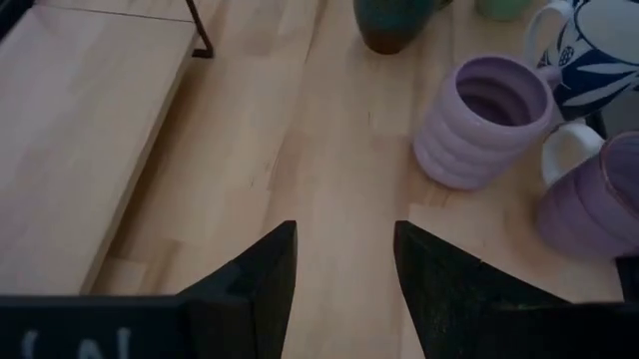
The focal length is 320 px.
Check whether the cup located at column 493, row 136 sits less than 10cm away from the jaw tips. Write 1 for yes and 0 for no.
0
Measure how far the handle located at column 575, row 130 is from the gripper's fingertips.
26.6cm
